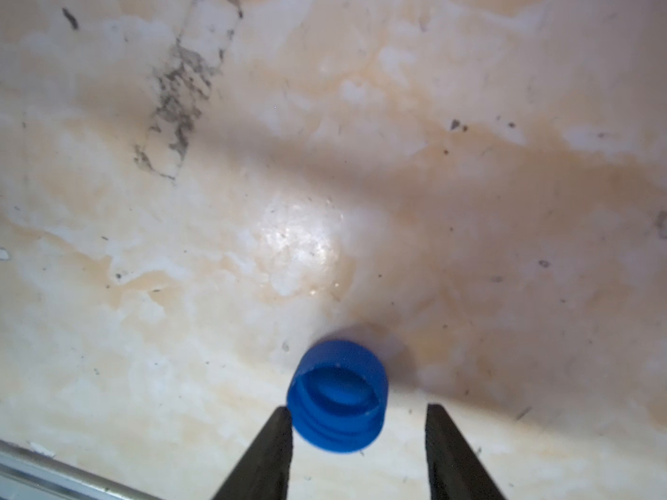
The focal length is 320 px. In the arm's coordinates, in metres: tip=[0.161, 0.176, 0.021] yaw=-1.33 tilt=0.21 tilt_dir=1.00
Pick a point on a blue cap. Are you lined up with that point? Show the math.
Blue cap: at (338, 386)
Going straight down, the gripper lands at: (365, 406)
Gap right in the picture ~ -0.009 m
Gap up in the picture ~ 0.003 m
Picture right, in the arm's axes = (cos(yaw), sin(yaw)) = (cos(-1.33), sin(-1.33)) = (0.238, -0.971)
Picture up, in the arm's axes = (-sin(yaw), cos(yaw)) = (0.971, 0.238)
Move = gap right * picture right + gap up * picture up = -0.009 * (0.238, -0.971) + 0.003 * (0.971, 0.238) = (0.001, 0.009) m
New position = tip + move = (0.161, 0.176) + (0.001, 0.009) = (0.162, 0.185) m
Distance to move = sqrt(0.001**2 + 0.009**2) = 0.009 m
Lined up (within 0.02 m)? 0.009 < 0.02, so yes
